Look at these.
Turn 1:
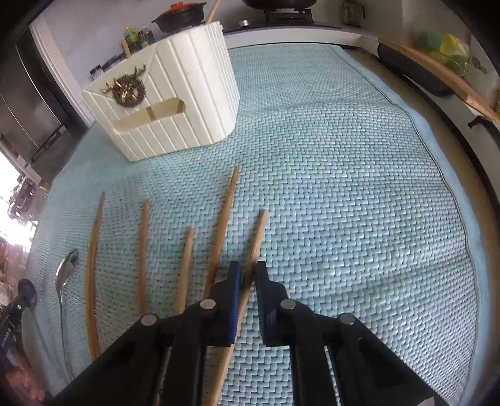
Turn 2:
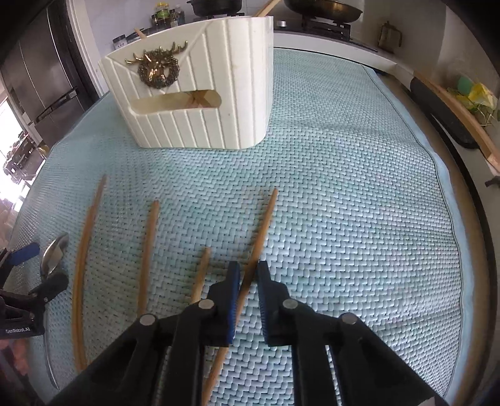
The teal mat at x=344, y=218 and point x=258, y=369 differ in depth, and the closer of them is point x=258, y=369.
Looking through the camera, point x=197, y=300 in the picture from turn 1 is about 12.0 centimeters away.
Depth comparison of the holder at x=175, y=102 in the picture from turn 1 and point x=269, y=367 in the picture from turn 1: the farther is the holder at x=175, y=102 in the picture from turn 1.
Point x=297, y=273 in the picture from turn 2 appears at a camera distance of 12.3 centimeters.
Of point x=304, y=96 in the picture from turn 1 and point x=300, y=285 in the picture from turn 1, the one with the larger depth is point x=304, y=96 in the picture from turn 1.
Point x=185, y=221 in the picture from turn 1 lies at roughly 15.3 centimeters from the camera.
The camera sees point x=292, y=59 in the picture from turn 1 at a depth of 30.7 centimeters.
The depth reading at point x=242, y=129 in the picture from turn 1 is 19.9 centimeters.
